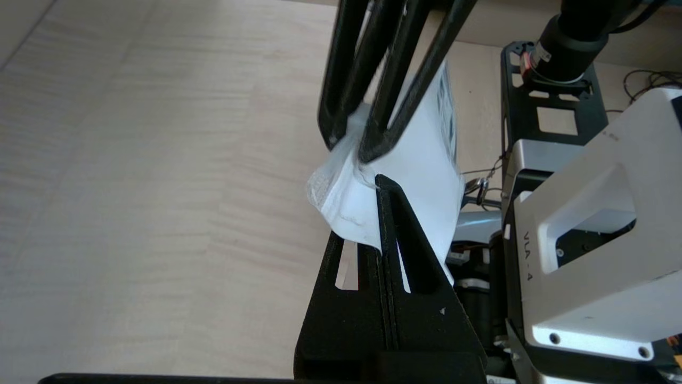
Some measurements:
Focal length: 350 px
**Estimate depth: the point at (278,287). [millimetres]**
243 millimetres

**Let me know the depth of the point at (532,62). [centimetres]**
56 centimetres

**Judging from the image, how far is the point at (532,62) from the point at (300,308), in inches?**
22 inches

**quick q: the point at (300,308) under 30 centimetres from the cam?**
yes

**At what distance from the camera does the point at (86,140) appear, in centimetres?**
29 centimetres

